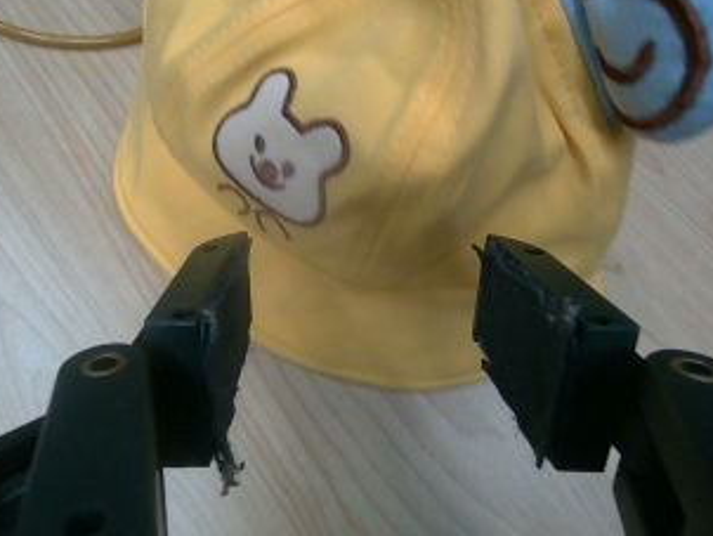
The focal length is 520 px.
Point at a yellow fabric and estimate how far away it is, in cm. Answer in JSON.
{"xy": [447, 140], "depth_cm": 12.7}
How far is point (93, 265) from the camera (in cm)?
20.5
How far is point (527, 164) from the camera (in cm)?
14.0
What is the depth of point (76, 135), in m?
0.222
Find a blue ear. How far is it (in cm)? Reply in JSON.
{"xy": [662, 22], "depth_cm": 11.9}
